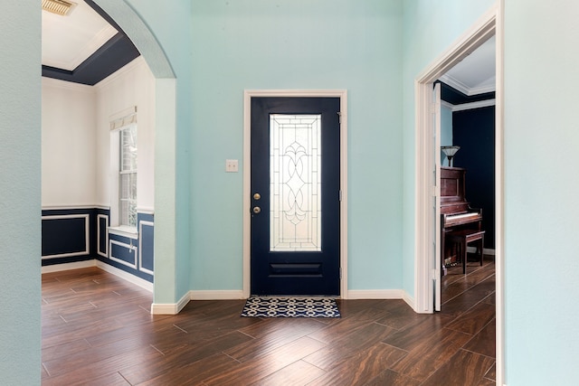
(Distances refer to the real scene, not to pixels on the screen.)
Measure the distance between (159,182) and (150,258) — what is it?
1.14 metres

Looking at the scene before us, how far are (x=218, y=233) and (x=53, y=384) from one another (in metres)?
1.64

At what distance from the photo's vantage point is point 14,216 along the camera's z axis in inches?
45.8

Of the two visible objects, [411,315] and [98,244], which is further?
[98,244]

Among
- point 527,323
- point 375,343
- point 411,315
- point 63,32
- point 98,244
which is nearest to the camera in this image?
point 527,323

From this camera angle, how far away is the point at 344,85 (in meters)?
3.13

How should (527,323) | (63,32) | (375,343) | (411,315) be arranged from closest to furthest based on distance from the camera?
(527,323), (375,343), (411,315), (63,32)

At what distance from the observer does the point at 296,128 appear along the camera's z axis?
315 cm

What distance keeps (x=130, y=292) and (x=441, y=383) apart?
308 cm

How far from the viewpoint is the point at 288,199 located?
3148 mm

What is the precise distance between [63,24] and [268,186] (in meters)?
2.75

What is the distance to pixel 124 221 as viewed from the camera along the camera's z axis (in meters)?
4.31

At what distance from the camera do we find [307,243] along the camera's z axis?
3.15 meters

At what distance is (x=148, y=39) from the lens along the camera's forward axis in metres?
2.39

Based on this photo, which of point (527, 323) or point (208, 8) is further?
point (208, 8)

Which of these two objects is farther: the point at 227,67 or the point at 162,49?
the point at 227,67

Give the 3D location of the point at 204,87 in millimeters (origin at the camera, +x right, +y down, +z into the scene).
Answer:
(-857, -1061, 3115)

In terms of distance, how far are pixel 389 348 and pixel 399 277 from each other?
1098 mm

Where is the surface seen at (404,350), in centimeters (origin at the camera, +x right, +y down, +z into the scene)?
(78, 107, 211)

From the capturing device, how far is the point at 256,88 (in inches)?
123

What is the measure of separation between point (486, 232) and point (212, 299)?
4.75 m

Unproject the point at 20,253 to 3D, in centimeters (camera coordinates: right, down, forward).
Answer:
(-102, 23, 118)

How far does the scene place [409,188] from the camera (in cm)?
296
